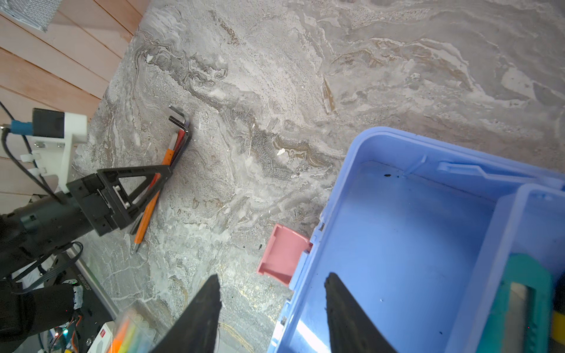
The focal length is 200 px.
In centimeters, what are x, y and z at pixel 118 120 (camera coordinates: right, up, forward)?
(-33.0, 10.9, 43.3)

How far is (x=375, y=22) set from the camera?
26.6 centimetres

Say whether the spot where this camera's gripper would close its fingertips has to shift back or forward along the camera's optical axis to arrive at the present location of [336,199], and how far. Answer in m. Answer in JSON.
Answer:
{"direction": "forward", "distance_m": 0.074}

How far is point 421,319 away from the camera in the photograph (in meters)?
0.188

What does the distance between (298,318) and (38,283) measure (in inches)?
16.31

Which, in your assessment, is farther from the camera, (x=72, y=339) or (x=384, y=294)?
(x=72, y=339)

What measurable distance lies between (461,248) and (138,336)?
0.433m

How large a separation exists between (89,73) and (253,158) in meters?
0.534

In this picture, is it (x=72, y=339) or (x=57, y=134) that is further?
(x=72, y=339)

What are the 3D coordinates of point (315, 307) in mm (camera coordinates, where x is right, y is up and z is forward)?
(52, -140, 218)

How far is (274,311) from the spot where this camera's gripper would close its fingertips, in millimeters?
178

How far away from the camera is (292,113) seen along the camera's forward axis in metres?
0.283

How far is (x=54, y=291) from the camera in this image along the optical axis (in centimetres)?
31.3

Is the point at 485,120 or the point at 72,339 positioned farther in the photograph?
the point at 72,339

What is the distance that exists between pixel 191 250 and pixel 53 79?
520 millimetres

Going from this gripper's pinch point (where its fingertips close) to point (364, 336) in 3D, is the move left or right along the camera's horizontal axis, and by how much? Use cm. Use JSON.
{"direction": "right", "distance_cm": 3.0}

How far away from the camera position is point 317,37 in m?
0.294

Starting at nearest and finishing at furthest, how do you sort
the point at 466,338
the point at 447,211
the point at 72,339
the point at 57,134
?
1. the point at 466,338
2. the point at 447,211
3. the point at 57,134
4. the point at 72,339

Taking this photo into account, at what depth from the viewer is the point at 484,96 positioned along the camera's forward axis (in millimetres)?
207

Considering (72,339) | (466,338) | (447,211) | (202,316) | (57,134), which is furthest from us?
(72,339)

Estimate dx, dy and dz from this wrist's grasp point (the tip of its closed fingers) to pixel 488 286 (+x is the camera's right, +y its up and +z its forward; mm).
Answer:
(122, -8, 14)

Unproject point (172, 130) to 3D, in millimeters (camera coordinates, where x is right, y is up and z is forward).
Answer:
(-178, 75, 366)

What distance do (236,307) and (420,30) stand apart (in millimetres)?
402

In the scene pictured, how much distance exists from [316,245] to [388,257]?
0.316 ft

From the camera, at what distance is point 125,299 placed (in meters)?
0.324

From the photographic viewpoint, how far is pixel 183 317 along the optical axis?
0.069 m

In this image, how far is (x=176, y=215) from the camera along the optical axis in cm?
32.2
